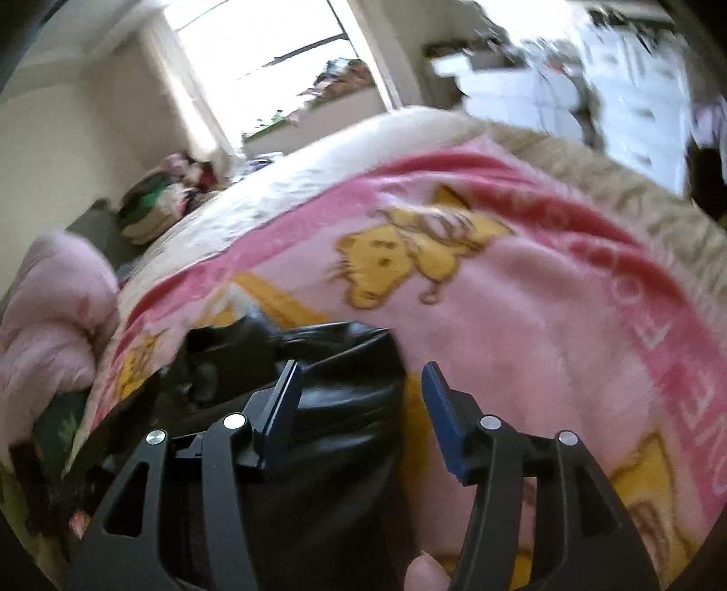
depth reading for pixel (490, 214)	301 millimetres
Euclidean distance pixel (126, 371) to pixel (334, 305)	511 millimetres
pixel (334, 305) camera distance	304 millimetres
